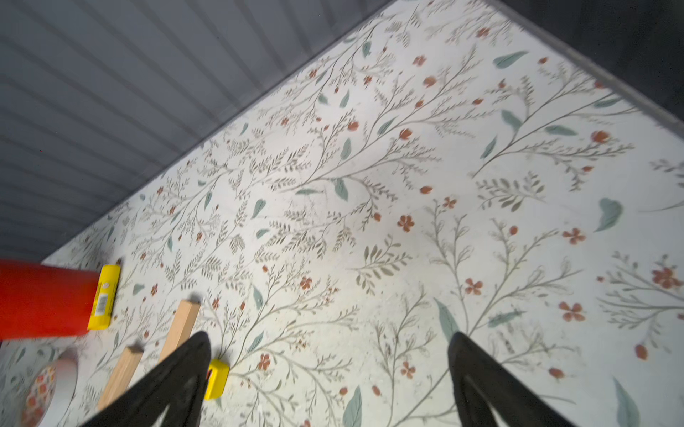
Range to the surface at [112, 156]? Measure in centimetres. Answer: 48.6cm
Range to the surface at [148, 54]? Measure in centimetres. Answer: 37.7cm
Range to the surface at [223, 196]? Measure in centimetres. Answer: 39.4cm
Range to the surface at [173, 284]? Measure in centimetres. Answer: 37.0cm
Range to the surface at [534, 233]? Measure in centimetres. Answer: 20.1cm
Range to the surface at [389, 29]? Measure in centimetres. Answer: 36.3cm
I'd like the distance from the camera to the surface at [197, 325]. Measure in centimetres. Answer: 32.2cm
